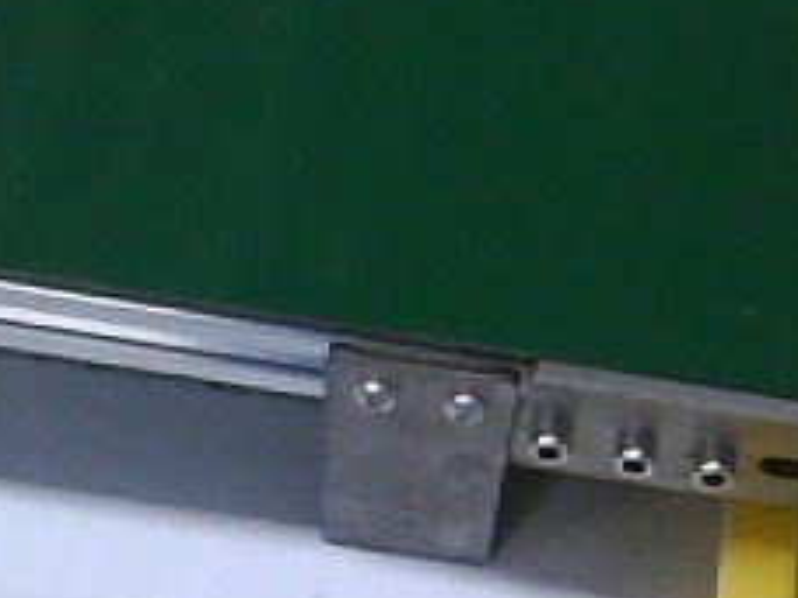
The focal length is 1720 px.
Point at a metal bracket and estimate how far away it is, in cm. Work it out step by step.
Pixel: (418, 424)
Opposite edges: (327, 440), (507, 466)
Size in pixels = √((507 − 327)² + (466 − 440)²) = 182 px
Actual size ≈ 3.3 cm
Distance from the camera = focal length × actual size / size in pixels = 1720 × 3.3 / 182 = 31.2 cm
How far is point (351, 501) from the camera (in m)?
0.33
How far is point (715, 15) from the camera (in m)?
0.34
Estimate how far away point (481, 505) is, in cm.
32.1
